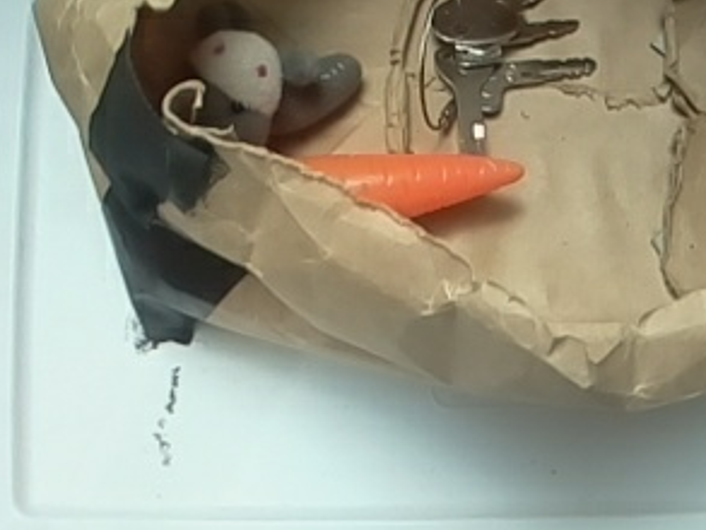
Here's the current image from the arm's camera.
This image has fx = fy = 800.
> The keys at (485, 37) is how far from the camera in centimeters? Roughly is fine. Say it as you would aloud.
Thirty-one centimetres
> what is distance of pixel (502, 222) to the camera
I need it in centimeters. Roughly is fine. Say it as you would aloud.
Thirty centimetres
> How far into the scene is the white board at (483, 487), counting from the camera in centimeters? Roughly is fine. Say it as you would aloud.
Twenty-seven centimetres
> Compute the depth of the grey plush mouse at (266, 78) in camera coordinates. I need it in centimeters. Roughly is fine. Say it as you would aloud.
Twenty-seven centimetres
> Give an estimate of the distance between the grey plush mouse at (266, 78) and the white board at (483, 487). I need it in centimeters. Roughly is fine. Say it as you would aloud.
Sixteen centimetres
